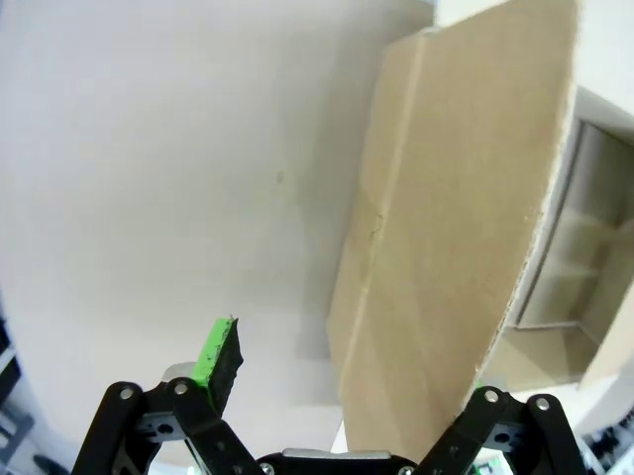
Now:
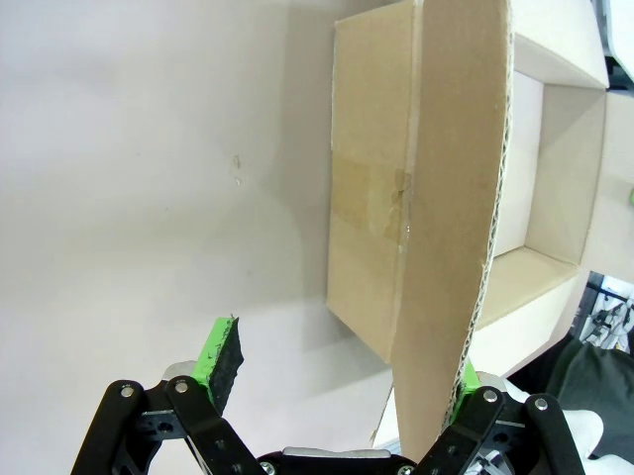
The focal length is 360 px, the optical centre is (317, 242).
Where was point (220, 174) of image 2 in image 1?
[261, 185]
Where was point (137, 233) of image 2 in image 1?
[182, 219]
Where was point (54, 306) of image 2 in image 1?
[107, 261]
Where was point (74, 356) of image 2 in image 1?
[115, 304]
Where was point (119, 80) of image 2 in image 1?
[182, 89]
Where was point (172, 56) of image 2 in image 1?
[230, 73]
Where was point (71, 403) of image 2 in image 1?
[104, 340]
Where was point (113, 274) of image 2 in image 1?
[158, 248]
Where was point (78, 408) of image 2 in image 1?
[109, 346]
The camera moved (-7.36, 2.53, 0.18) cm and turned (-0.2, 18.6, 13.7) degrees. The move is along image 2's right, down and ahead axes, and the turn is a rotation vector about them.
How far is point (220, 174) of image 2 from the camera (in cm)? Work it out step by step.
In image 1: (261, 185)
Lens distortion: small
Corrected for the turn = (261, 185) rotated by (0.2, -18.6, -13.7) degrees = (117, 209)
Shift in x = 117 − 220 = -103 px
Pixels from centre = 117 − 317 = -200 px
Depth = (focal length × move right − pixels from centre × move ahead) ÷ shift = (360 × (-7.36) − (-200) × 0.18) ÷ (-103) = (-2649.6 − (-36)) ÷ (-103) = -2613.6 ÷ (-103) = 25.4 cm
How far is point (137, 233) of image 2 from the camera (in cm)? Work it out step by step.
In image 1: (182, 219)
Lens distortion: too large to triangulate
Depth ≈ 24.3 cm
